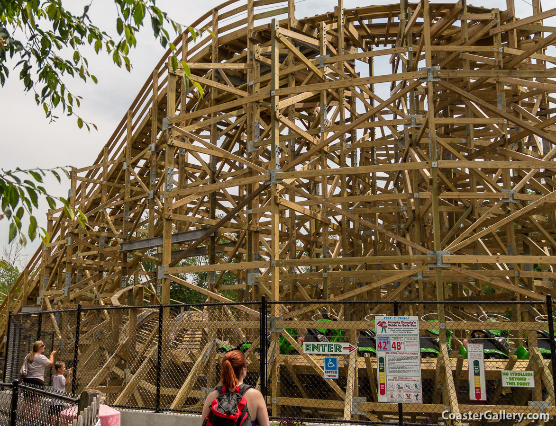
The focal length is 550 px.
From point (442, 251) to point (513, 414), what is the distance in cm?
308

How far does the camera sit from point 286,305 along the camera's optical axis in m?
16.4

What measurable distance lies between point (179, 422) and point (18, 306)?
15.2 m

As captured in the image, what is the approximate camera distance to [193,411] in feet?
28.1

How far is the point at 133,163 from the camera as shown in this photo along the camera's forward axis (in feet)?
60.8

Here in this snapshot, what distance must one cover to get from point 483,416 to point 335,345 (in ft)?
7.96

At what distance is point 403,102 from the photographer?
14477mm

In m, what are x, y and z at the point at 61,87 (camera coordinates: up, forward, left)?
(1.23, 5.37, 2.12)

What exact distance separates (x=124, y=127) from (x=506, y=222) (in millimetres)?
13236

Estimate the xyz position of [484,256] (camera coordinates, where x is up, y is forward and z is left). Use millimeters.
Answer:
(-765, 9680, -3637)

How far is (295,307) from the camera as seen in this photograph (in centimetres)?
1688

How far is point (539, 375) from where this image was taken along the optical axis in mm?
7902

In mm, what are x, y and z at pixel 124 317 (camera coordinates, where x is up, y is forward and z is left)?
(-2867, 14984, 4194)

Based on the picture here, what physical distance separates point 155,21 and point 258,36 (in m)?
11.2

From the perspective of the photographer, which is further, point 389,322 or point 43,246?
point 43,246

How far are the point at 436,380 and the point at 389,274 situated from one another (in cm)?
438

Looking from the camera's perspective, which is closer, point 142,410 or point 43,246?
point 142,410

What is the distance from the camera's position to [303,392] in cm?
947

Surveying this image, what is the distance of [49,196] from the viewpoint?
12.0 feet

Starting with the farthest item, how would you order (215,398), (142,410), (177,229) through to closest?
(177,229), (142,410), (215,398)

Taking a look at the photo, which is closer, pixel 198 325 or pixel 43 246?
pixel 198 325

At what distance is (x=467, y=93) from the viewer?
10391 millimetres

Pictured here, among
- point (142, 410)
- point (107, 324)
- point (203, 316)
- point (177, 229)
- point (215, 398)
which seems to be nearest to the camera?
point (215, 398)
